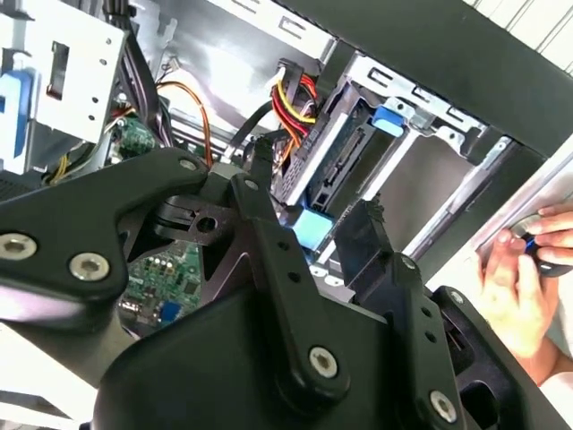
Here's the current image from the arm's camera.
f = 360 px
distance from camera to point (153, 190): 3.4 inches
distance camera to point (308, 27): 6.0 inches
camera-to-point (309, 351) distance: 2.5 inches
estimated 3D distance, point (406, 195) to point (308, 27): 6.9 inches
3D dist point (76, 82) to point (491, 300): 19.1 inches
point (76, 82) distance from viewpoint: 6.7 inches
point (406, 195) distance to camera: 11.4 inches
